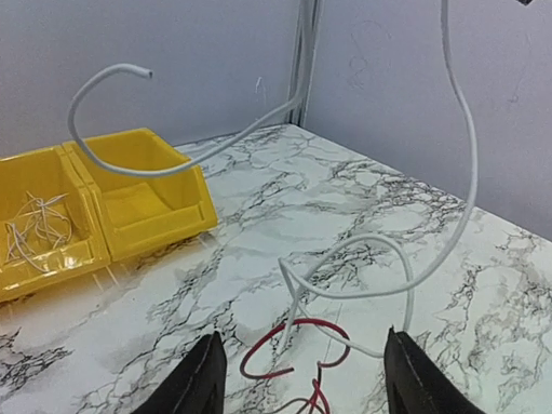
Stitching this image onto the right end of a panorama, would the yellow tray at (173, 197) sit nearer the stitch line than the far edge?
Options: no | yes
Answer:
yes
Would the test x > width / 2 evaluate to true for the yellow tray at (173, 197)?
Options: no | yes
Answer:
no
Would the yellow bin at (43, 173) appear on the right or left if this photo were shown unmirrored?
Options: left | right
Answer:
left
